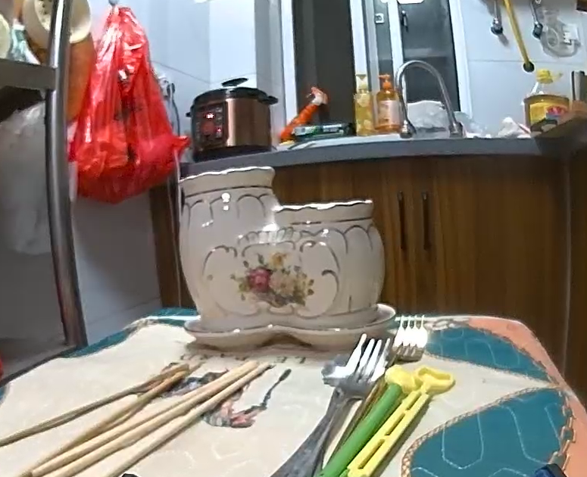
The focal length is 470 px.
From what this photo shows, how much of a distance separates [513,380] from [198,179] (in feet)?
0.92

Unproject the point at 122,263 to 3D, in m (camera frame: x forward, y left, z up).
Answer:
(1.311, 0.502, -0.056)

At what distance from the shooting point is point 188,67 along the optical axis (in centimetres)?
167.6

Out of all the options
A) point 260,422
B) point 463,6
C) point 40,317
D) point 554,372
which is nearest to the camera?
point 260,422

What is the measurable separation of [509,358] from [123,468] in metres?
0.27

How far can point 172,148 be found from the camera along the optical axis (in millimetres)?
1249

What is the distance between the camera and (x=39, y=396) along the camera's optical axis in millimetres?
304

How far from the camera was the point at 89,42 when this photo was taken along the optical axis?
1.14 meters

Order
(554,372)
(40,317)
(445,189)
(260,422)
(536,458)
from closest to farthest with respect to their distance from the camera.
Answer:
(536,458)
(260,422)
(554,372)
(40,317)
(445,189)

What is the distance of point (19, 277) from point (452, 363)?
37.94 inches

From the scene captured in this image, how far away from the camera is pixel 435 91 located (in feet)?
5.91

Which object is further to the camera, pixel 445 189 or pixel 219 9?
pixel 219 9

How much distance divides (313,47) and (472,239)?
1248 millimetres

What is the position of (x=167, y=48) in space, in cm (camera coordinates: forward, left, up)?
(155.1, 45.8, 70.3)

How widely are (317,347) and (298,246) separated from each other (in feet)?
0.28

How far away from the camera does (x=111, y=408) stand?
275 millimetres

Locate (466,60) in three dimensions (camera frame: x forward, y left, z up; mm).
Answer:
(1633, -634, 720)

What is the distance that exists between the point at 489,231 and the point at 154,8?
1.32 meters

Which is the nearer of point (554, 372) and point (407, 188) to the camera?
point (554, 372)

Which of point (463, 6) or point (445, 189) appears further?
point (463, 6)

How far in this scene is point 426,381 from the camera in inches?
10.38

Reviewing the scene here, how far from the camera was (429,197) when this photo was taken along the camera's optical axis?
3.837 ft

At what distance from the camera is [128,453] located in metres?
0.20
